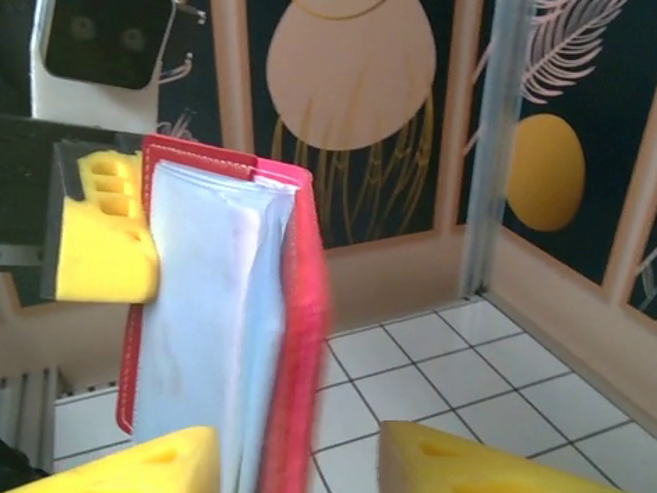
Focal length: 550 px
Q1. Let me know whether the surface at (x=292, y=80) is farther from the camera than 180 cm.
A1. No

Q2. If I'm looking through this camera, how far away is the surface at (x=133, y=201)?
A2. Roughly 17.9 cm

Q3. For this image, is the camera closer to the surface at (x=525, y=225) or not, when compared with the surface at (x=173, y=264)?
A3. No

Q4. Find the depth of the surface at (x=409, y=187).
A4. Roughly 90.3 cm

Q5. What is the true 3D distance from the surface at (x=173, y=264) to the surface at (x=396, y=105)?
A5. Roughly 72.3 cm

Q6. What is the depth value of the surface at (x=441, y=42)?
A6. Roughly 81.1 cm

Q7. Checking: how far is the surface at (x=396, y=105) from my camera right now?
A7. Roughly 83.0 cm

